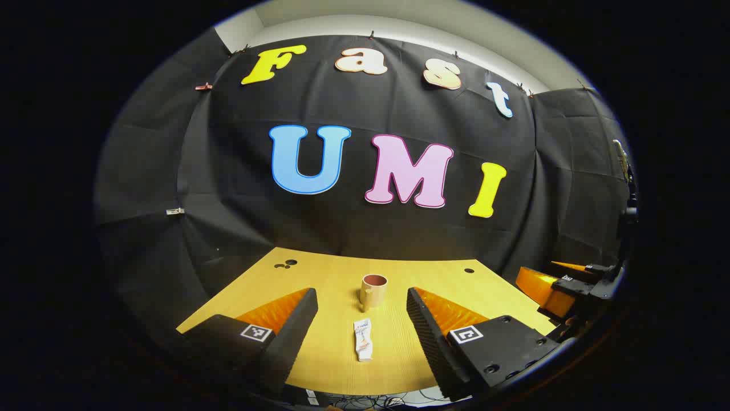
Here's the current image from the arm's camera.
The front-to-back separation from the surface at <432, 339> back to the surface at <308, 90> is fifty centimetres.
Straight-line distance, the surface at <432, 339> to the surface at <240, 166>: eighty-five centimetres.
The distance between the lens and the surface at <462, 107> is sixty centimetres.
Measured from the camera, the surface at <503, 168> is sixty-eight centimetres away.
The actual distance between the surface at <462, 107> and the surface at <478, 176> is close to thirty-six centimetres.
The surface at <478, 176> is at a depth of sixty-nine centimetres.
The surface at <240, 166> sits sixty-three centimetres from the camera.
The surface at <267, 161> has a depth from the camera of sixty-four centimetres.
